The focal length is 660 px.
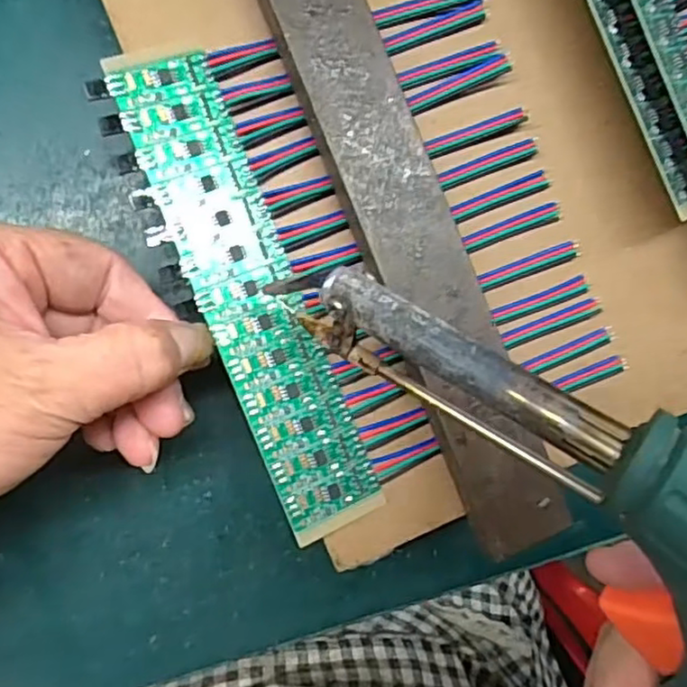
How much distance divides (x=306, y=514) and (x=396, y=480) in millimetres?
33

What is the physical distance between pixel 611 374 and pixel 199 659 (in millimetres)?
186

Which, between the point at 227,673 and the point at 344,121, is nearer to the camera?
the point at 344,121

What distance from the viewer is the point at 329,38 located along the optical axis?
206 mm

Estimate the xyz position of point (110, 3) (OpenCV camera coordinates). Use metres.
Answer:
(-0.075, -0.110, 0.212)

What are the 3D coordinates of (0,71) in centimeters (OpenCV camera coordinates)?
(-12.6, -10.0, 24.2)

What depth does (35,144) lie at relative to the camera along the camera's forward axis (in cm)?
24.4

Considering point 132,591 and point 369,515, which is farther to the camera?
point 132,591

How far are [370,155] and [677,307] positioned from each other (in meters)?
0.127

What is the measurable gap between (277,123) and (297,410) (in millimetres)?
96

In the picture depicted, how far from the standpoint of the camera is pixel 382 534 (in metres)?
0.224

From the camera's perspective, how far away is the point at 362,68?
208 millimetres

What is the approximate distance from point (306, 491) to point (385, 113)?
12.4 centimetres

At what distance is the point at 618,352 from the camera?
0.234 metres

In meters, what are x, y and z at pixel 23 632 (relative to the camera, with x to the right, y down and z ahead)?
(-0.117, 0.106, 0.242)

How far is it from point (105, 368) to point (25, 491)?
0.323 ft

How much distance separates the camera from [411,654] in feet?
0.951

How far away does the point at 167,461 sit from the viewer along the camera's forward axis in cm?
24.9

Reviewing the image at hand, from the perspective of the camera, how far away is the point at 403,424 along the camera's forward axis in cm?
22.4

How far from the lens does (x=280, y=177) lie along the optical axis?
22.0 centimetres

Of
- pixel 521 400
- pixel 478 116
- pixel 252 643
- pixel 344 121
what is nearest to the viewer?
pixel 521 400

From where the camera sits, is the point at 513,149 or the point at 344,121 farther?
the point at 513,149

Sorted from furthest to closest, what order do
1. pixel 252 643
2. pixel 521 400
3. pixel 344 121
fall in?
pixel 252 643, pixel 344 121, pixel 521 400
